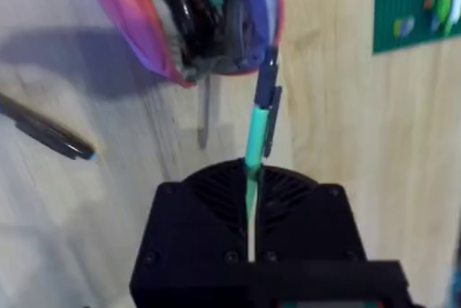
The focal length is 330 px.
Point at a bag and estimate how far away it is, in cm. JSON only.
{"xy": [201, 28], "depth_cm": 23.8}
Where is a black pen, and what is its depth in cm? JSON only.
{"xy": [57, 137], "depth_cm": 24.6}
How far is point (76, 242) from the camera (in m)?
0.288
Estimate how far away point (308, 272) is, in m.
0.115
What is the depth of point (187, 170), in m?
0.311
